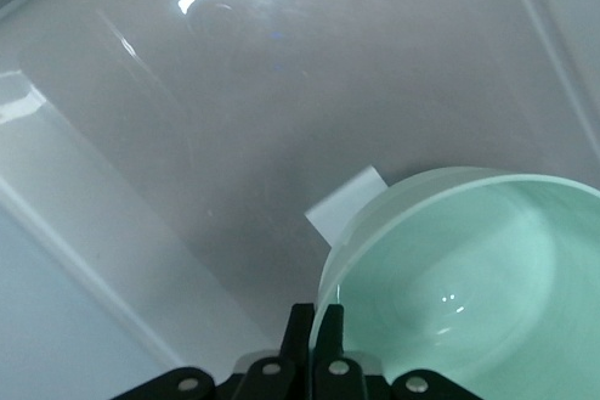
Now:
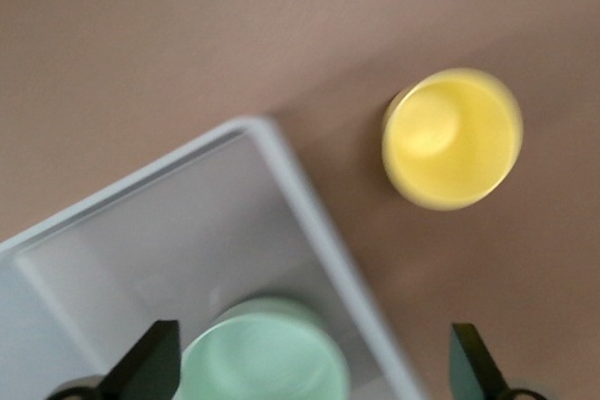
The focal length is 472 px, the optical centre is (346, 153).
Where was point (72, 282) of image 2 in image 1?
[31, 140]
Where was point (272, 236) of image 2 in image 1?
[421, 6]
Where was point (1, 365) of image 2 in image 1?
out of view
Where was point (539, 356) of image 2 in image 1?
out of view
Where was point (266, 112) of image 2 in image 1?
out of view
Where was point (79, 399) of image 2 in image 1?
on the gripper
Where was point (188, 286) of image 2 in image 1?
[264, 127]
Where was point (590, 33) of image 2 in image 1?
out of view
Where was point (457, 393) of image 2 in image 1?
on the gripper
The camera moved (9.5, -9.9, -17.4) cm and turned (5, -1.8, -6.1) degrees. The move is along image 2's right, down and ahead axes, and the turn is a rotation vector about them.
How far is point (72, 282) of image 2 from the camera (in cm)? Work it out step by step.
Match in image 1: (31, 140)
Lens distortion: small
Corrected for the turn = (31, 140) rotated by (-5, 1.8, 6.1) degrees = (53, 149)
Shift in y = 149 - 282 = -133 px
Pixels from centre = 149 - 153 = -4 px
Depth = (focal length * move down - pixels from centre * move ahead) / shift = (472 * (-9.9) - (-4) * (-17.4)) / (-133) = (-4672.8 - 69.6) / (-133) = -4742.4 / (-133) = 35.7 cm
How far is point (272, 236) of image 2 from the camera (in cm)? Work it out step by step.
Match in image 1: (421, 6)
Lens distortion: small
Corrected for the turn = (421, 6) rotated by (-5, 1.8, 6.1) degrees = (447, 59)
Shift in y = 59 - 236 = -177 px
Pixels from centre = 59 - 153 = -94 px
Depth = (focal length * move down - pixels from centre * move ahead) / shift = (472 * (-9.9) - (-94) * (-17.4)) / (-177) = (-4672.8 - 1635.6) / (-177) = -6308.4 / (-177) = 35.6 cm
